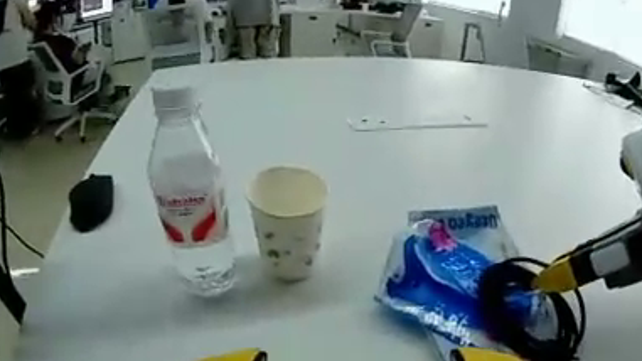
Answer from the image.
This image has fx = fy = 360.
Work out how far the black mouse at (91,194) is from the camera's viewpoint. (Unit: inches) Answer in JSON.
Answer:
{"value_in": 13.1}
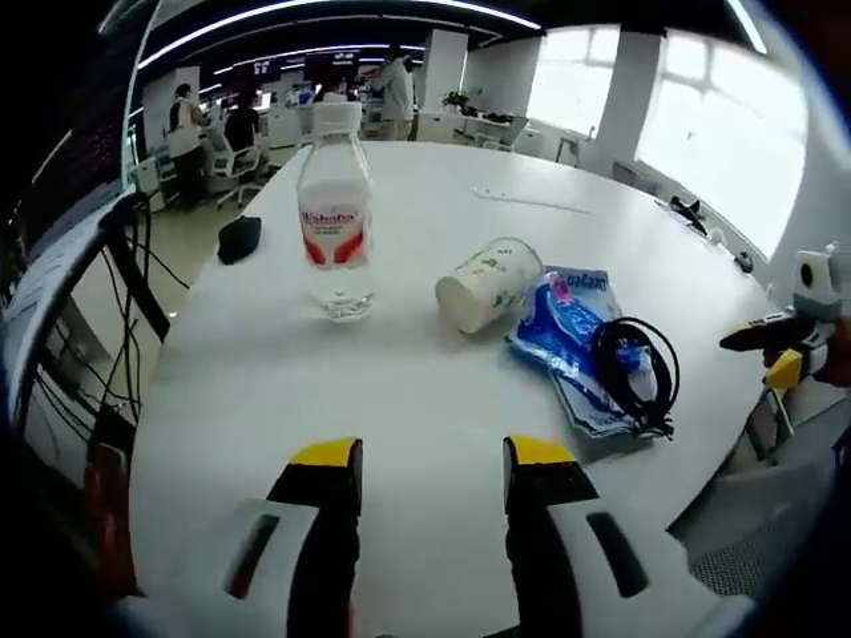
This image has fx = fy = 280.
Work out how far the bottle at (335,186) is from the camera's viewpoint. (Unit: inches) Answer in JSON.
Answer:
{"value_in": 6.1}
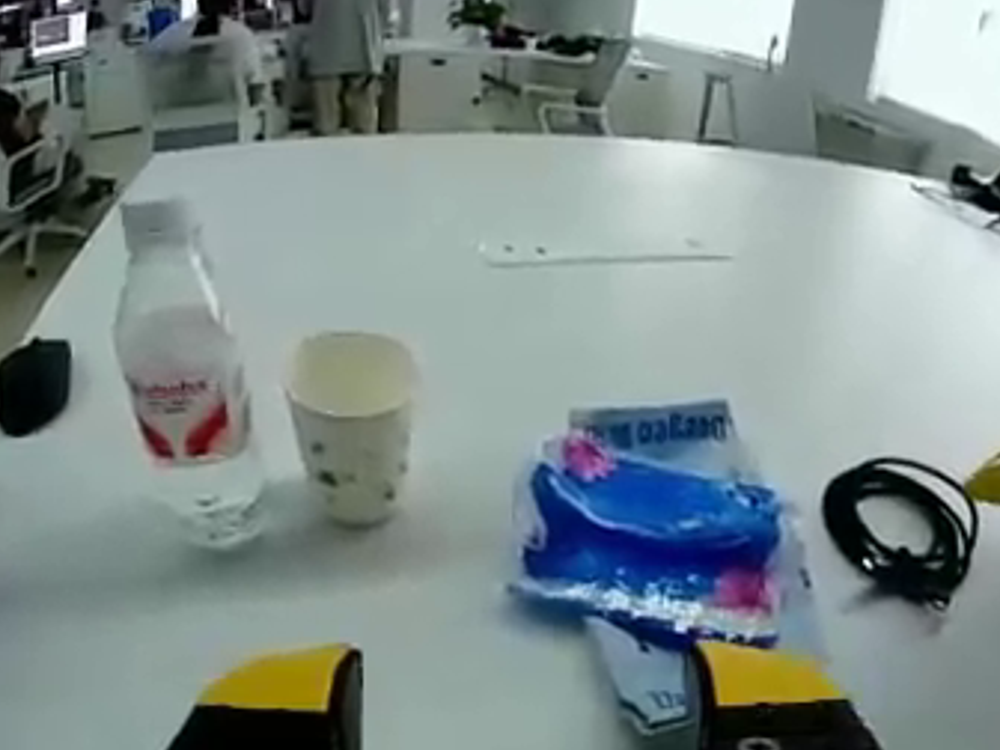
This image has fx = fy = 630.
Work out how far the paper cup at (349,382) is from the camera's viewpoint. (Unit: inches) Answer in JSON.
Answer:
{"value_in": 12.2}
